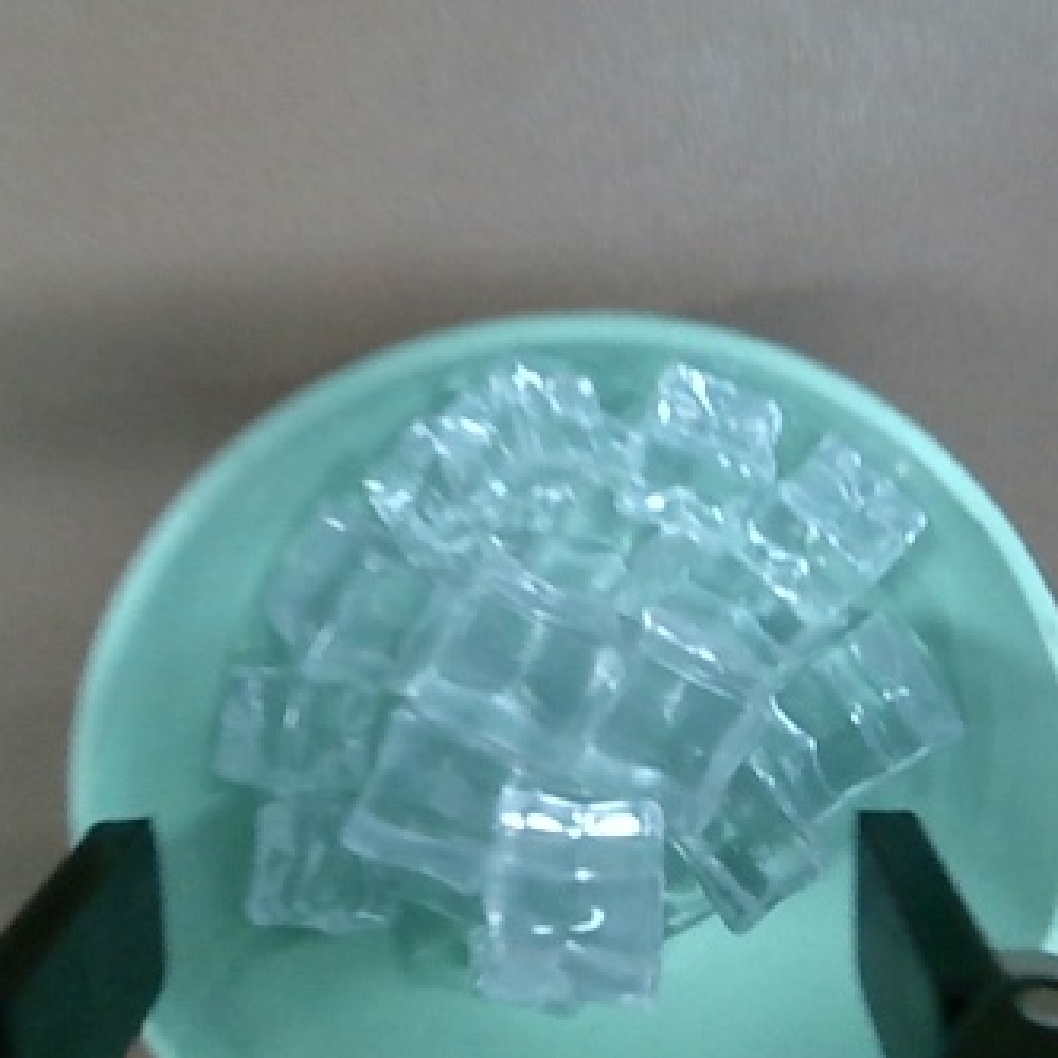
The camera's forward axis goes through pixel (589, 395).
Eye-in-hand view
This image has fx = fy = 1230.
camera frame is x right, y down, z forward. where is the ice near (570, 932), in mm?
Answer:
-3, 83, 190
